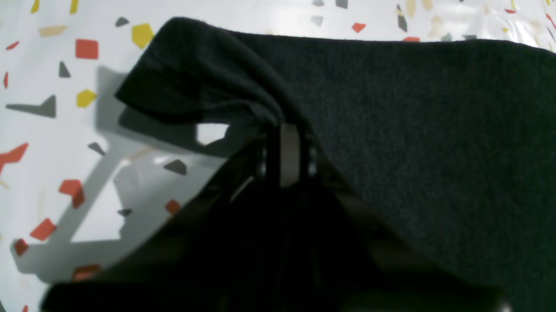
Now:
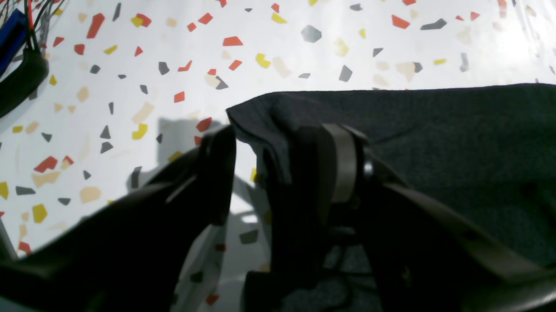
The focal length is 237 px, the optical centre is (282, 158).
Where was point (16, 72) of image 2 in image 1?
out of view
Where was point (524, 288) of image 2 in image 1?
on the gripper
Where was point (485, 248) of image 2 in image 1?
on the gripper
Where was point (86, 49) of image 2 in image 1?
out of view
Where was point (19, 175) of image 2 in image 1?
out of view
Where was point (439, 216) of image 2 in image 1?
on the gripper
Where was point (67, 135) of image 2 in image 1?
out of view
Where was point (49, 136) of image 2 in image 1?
out of view
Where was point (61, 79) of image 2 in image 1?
out of view
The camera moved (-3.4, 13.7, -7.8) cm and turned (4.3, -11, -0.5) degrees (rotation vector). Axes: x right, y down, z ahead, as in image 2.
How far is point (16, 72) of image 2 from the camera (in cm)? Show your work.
Match in image 1: out of view, so can't triangulate
Estimated depth ≈ 15.4 cm
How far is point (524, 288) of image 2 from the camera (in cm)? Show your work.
Match in image 1: it moves with the camera, so can't triangulate
Estimated depth ≈ 4.1 cm
